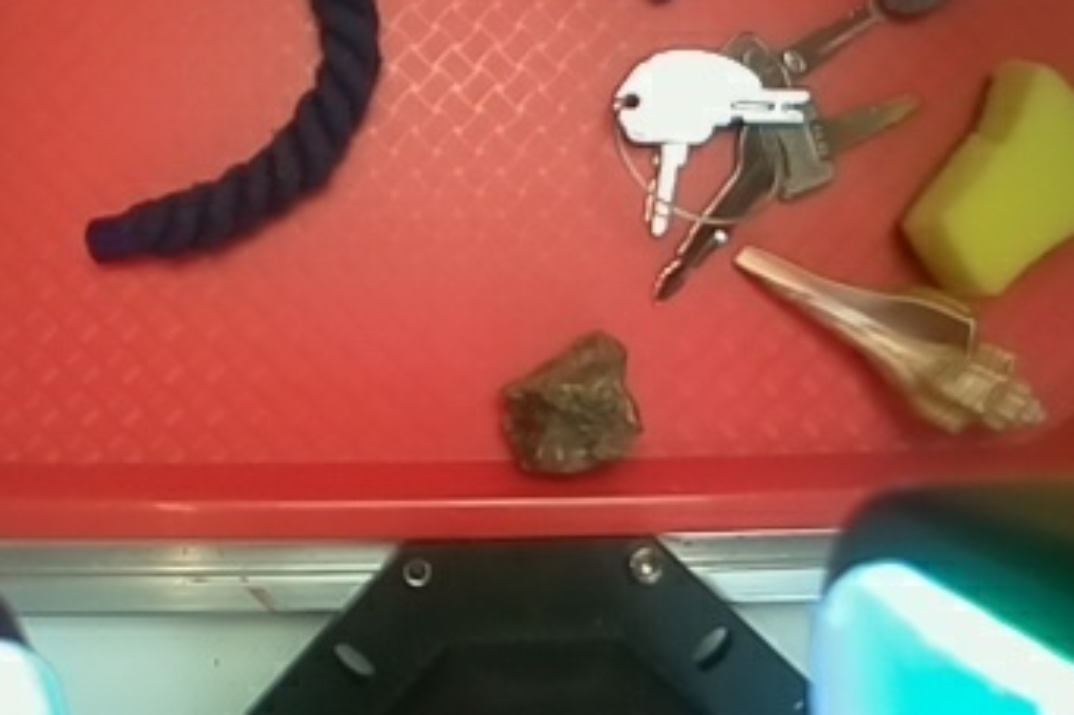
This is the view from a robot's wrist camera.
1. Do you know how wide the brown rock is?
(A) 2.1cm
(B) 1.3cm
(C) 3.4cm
C
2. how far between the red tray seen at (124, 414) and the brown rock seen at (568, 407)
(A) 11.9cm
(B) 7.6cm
A
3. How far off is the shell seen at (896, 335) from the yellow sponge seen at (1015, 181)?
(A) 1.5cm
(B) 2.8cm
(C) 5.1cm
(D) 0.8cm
C
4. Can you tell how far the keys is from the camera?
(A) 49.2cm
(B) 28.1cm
B
